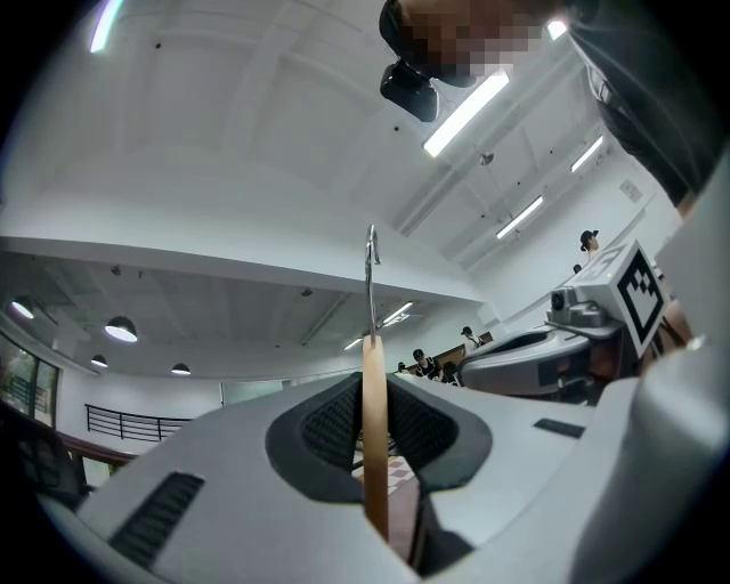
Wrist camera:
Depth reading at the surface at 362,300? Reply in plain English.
Looks like 15.6 ft.
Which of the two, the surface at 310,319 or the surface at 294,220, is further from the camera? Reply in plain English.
The surface at 310,319 is farther.
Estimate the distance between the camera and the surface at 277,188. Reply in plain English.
It's 5.7 ft away.
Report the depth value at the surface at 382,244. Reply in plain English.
Maybe 8.0 ft.
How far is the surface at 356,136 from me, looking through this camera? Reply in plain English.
About 5.8 ft from the camera.
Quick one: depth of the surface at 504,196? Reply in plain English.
Looks like 9.6 ft.
